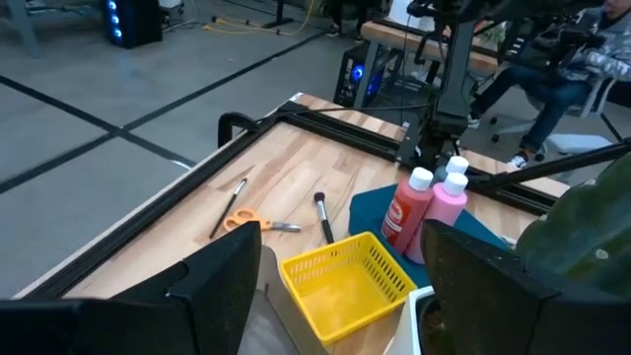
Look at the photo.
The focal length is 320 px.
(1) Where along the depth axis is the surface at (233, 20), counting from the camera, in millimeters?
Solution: The surface at (233, 20) is at a depth of 4629 millimeters.
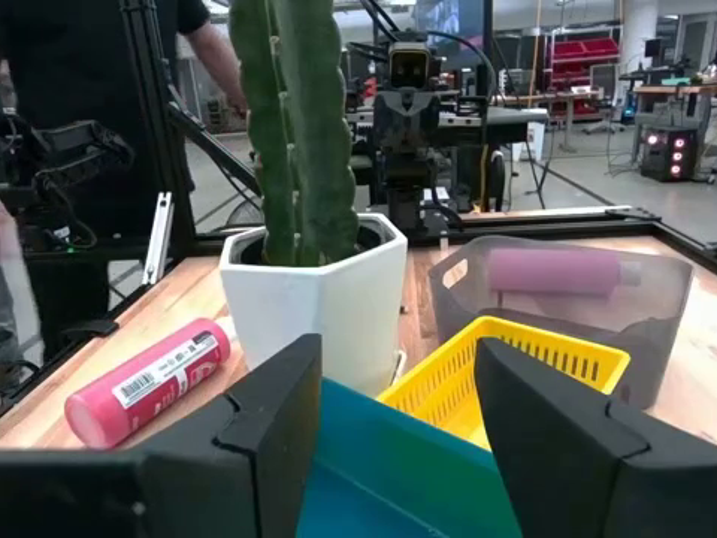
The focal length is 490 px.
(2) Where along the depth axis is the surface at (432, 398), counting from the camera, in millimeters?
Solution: The surface at (432, 398) is at a depth of 349 millimeters.
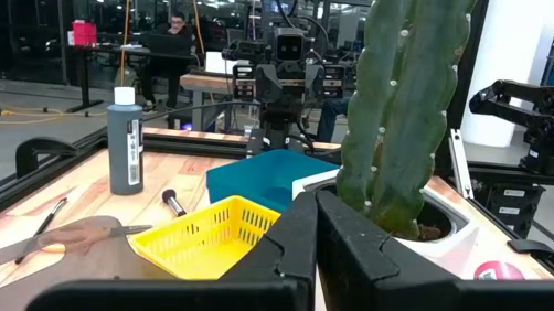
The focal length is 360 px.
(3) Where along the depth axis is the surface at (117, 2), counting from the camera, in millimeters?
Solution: The surface at (117, 2) is at a depth of 4624 millimeters.
